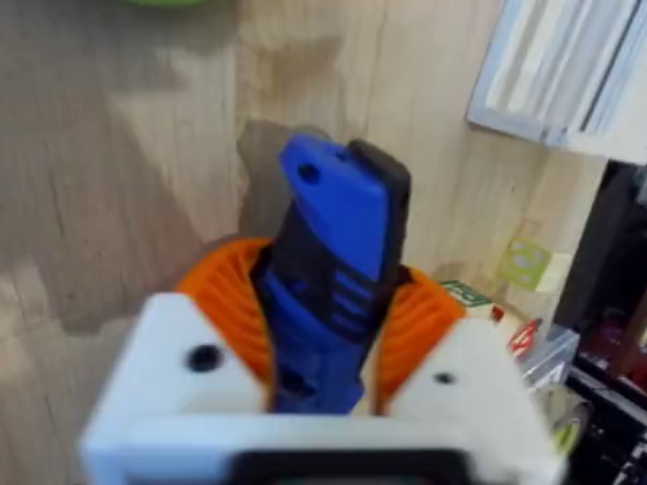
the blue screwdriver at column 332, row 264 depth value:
17 cm
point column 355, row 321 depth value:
17 cm
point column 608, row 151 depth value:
24 cm
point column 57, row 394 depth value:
18 cm
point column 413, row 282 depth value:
18 cm
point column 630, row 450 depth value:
192 cm
